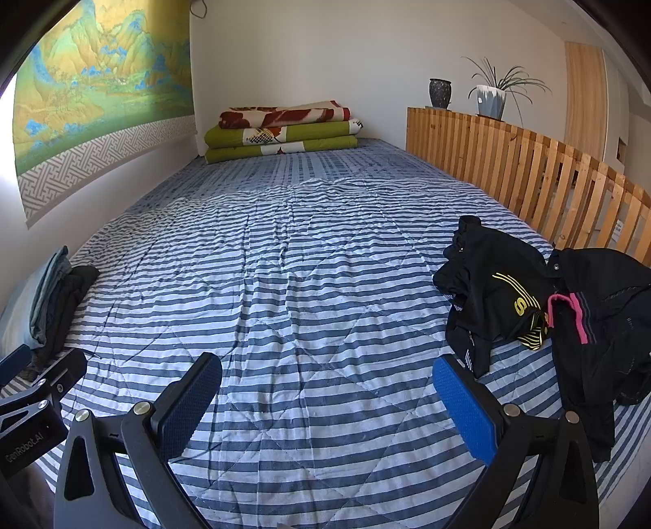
Operator: delta depth the spot at pixel (493, 194) vs the spot at pixel (309, 313), in centimetres? A rough figure will do.
Robot: 33 cm.
Operator: what depth is the spot at pixel (504, 182) at
[centimetres] A rough figure will do.
Robot: 58 cm.
Operator: Compare the spot at pixel (283, 243) with the spot at pixel (137, 367): which one is closer to the camera?
Robot: The spot at pixel (137, 367).
Operator: Please report the distance between the lens and the spot at pixel (240, 282). [centimetres] A rough figure will do.
Robot: 36 cm.
Operator: What's the distance to the spot at pixel (146, 325) from the camera position, in centimetres? A rough figure will do.
Robot: 30 cm.
